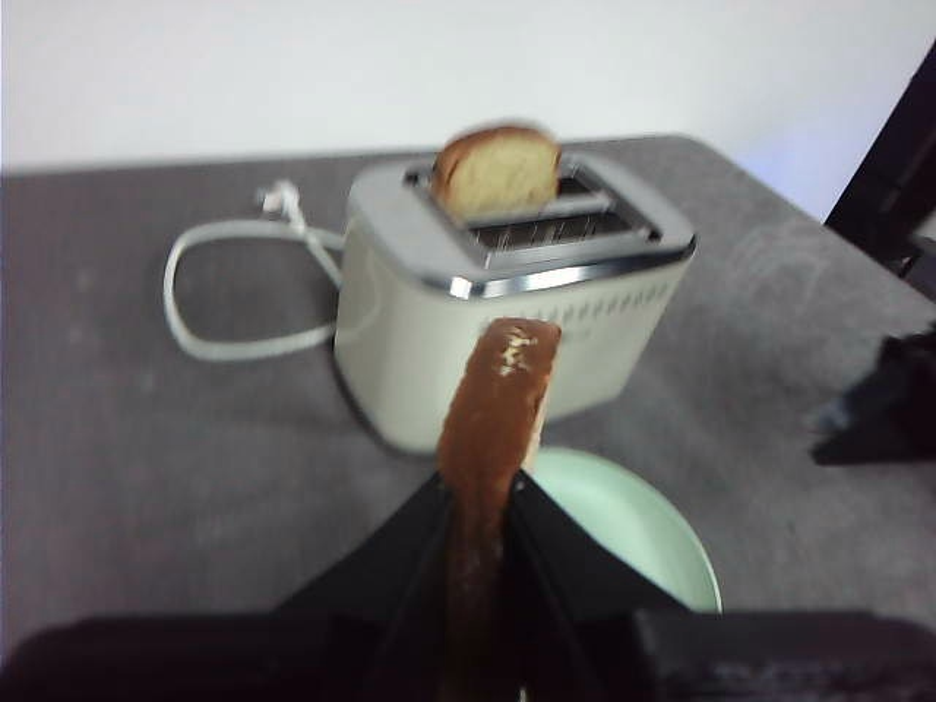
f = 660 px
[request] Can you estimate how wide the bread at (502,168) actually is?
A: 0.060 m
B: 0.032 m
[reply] A
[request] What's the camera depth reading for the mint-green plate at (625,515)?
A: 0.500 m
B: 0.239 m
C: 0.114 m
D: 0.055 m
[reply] A
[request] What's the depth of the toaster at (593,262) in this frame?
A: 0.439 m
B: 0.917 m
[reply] A
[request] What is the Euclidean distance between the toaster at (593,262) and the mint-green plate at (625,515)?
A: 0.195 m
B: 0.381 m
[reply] A
